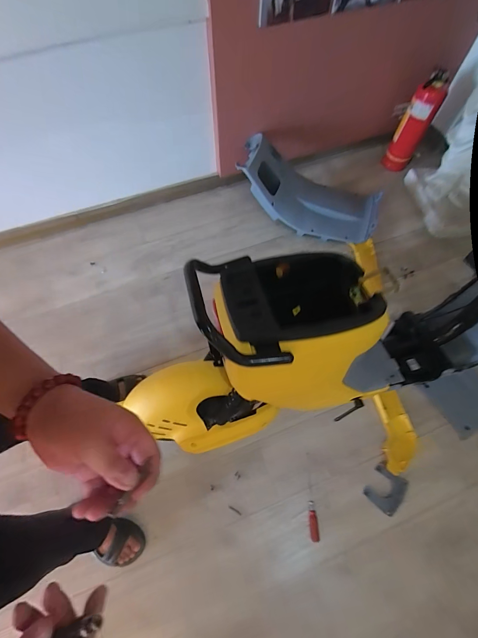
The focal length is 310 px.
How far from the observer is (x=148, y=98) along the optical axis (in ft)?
3.757

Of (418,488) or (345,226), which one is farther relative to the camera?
(345,226)

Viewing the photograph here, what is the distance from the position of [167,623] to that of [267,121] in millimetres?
1865

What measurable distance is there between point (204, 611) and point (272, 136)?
71.32 inches

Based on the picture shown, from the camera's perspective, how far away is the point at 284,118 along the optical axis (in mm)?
1376

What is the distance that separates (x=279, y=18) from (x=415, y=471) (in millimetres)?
1571

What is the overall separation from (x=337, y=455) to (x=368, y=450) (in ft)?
0.357

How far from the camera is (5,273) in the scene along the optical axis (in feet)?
4.560

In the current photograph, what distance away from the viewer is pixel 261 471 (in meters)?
1.089

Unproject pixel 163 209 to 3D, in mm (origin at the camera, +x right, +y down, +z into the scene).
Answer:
(-369, -533, 1530)

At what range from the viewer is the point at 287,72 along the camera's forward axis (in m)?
1.202

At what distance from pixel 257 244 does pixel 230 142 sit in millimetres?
467

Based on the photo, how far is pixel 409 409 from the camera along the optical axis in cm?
116.4

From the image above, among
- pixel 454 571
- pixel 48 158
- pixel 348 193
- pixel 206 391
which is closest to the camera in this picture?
pixel 206 391

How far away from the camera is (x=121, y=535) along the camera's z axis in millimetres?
983

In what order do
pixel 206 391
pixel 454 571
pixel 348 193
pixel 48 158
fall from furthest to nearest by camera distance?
pixel 348 193 > pixel 48 158 > pixel 454 571 > pixel 206 391

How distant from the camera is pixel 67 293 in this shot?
1.376m

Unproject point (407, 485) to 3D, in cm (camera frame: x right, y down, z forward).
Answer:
(55.5, 54.8, 103.5)

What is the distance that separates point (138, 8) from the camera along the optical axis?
90.8cm

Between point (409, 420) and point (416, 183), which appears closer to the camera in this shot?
point (409, 420)

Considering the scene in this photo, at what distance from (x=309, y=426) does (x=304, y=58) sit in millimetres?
1353

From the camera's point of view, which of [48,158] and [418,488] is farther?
[48,158]

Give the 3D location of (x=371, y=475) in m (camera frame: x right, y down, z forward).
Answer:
(0.449, 0.527, 1.063)
